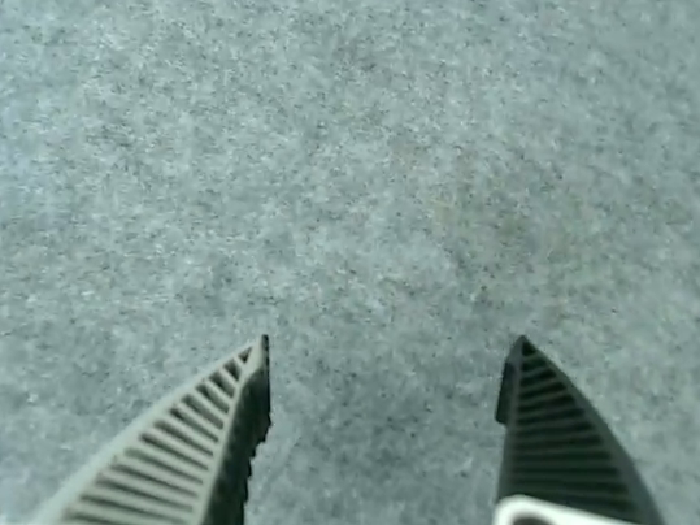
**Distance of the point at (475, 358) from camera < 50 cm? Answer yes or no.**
Yes

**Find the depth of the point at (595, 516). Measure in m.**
0.078 m

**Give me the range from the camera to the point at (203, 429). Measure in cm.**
9.7 cm

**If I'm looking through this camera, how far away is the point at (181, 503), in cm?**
8.1 cm

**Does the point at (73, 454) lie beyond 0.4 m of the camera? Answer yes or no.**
No

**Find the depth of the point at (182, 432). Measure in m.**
0.095 m

